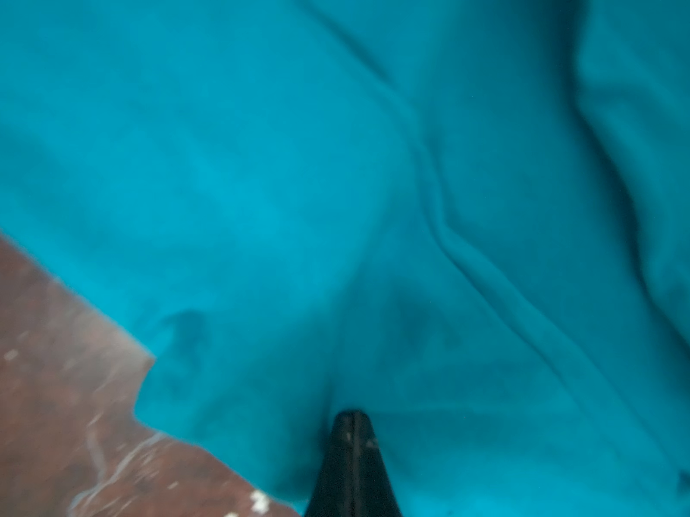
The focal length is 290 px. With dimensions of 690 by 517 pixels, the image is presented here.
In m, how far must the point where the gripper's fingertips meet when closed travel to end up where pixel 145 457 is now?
0.065

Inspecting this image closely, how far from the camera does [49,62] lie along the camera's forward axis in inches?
2.66

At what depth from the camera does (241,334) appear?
84 millimetres

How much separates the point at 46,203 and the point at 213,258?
41mm

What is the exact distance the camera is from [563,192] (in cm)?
8.1

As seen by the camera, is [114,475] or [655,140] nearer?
[655,140]

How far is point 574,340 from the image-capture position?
0.293 ft

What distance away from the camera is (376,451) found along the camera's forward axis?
0.243 ft

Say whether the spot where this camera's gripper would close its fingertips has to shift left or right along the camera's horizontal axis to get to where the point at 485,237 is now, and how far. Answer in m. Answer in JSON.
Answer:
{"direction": "right", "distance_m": 0.041}

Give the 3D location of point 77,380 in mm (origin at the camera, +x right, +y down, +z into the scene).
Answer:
(-80, 34, 88)

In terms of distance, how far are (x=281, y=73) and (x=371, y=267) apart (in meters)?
0.052

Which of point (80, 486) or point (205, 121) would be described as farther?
point (80, 486)

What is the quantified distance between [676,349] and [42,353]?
19.3 cm

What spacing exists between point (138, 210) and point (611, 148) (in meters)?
0.126

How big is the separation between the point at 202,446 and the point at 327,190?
0.081 meters

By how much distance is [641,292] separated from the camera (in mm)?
87

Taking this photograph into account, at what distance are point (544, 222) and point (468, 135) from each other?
1.29 inches

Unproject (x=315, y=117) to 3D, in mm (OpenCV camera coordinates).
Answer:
(-8, -33, 74)

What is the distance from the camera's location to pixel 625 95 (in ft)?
0.241

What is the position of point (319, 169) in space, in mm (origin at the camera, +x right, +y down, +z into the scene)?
(-7, -22, 77)

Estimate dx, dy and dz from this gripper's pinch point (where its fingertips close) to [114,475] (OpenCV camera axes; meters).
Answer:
(-0.075, 0.016, 0.001)

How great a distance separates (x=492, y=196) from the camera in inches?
3.22

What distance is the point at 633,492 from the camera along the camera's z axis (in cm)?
9.8

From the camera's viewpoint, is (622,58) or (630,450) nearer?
(622,58)

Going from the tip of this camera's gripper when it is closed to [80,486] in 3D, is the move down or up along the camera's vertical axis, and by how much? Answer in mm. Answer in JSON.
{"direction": "down", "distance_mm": 19}
